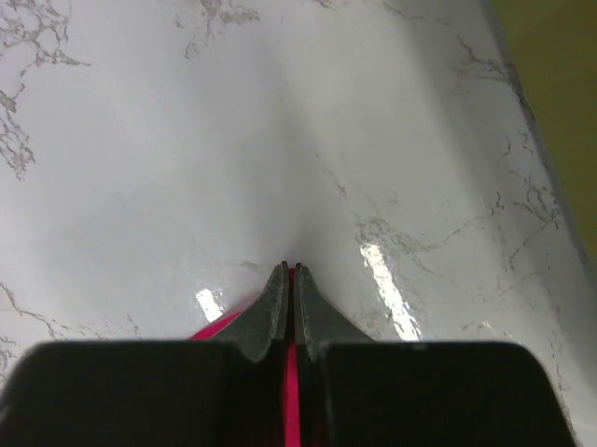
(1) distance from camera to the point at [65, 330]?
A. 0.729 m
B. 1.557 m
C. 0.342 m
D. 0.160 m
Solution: D.
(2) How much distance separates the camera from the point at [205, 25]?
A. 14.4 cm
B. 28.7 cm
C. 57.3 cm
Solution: A.
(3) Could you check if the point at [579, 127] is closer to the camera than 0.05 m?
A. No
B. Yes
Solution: A.
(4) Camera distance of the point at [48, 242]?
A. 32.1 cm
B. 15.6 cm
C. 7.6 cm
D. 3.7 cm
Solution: B.
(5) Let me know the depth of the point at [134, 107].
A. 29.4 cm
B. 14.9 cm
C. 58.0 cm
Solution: B.
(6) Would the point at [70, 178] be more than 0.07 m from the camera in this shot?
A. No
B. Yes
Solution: B.
